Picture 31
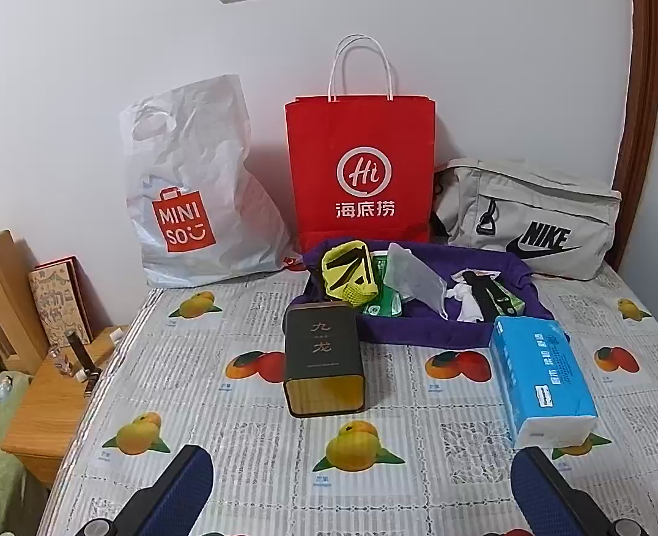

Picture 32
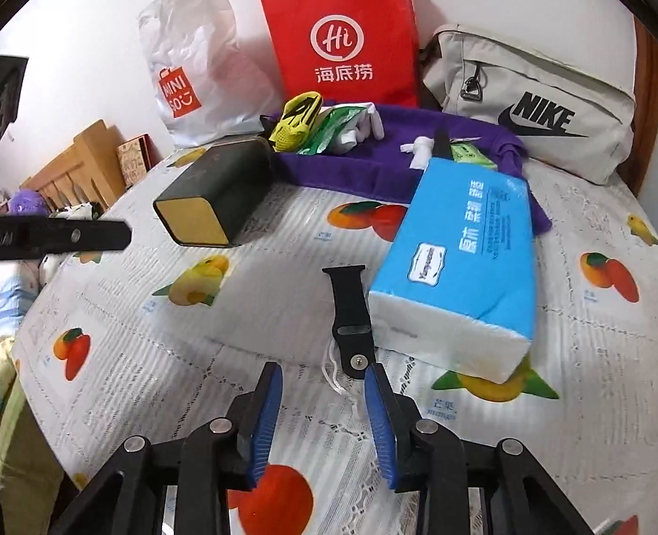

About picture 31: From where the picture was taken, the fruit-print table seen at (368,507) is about 282mm away.
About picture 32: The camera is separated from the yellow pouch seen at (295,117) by 352mm.
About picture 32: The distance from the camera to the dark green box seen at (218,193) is 240mm.
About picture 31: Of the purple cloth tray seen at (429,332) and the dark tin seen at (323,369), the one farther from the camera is the purple cloth tray.
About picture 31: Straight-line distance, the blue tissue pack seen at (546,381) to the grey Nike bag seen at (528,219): 334mm.
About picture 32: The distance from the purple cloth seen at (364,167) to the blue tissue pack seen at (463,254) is 162mm.
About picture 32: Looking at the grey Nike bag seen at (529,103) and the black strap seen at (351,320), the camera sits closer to the black strap.
